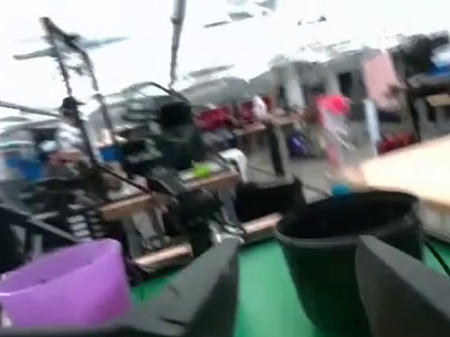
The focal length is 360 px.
**Is the black bucket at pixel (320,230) left or right of the gripper, and by how much? Tell me briefly.**
Probably 7.1 centimetres right.

**What is the depth gap between the gripper fingertips and the black bucket, along the approach direction only? Tell me briefly.**
I'd say 36.1 centimetres.

